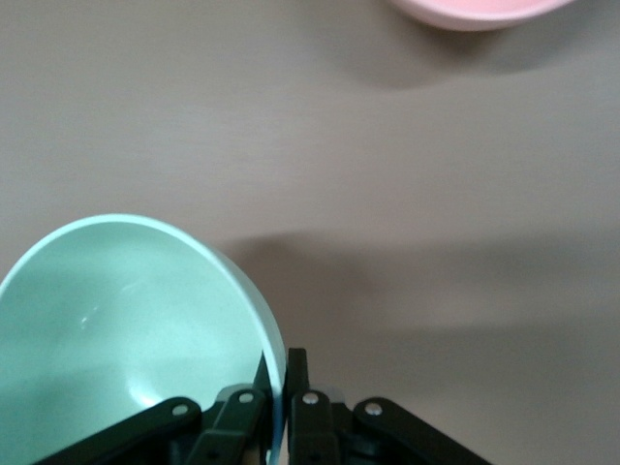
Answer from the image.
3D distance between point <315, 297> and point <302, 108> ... 4.7 inches
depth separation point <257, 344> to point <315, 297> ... 2.3 inches
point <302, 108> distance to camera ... 9.1 inches
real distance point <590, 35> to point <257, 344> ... 9.7 inches
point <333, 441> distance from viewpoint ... 3.6 inches
